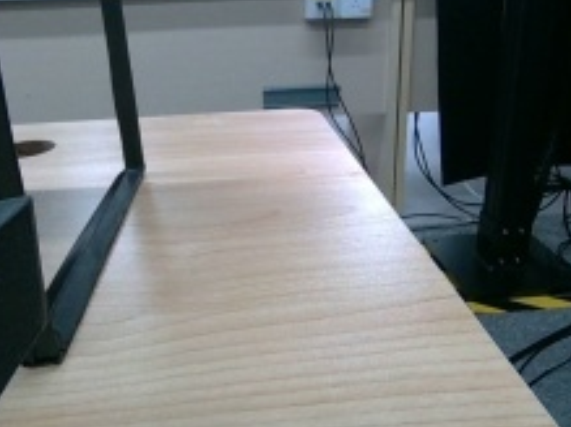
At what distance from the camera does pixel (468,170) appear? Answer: 1371 mm
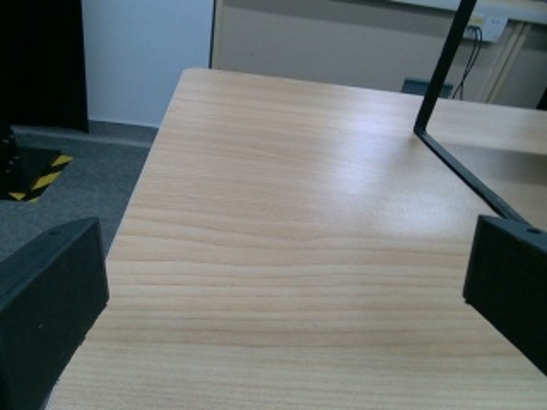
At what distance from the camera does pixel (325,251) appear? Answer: 219 mm
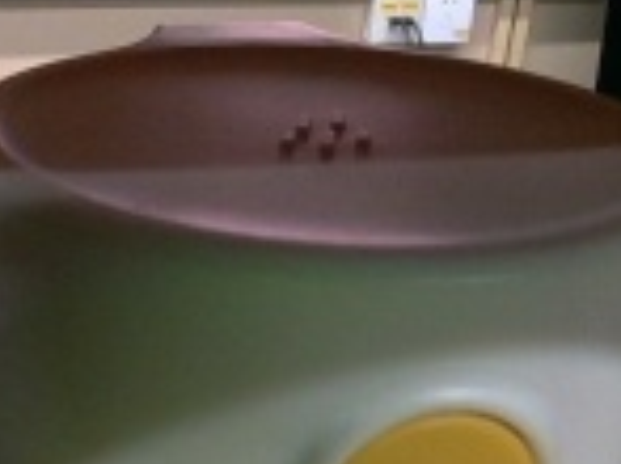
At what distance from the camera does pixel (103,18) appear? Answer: 1348 mm
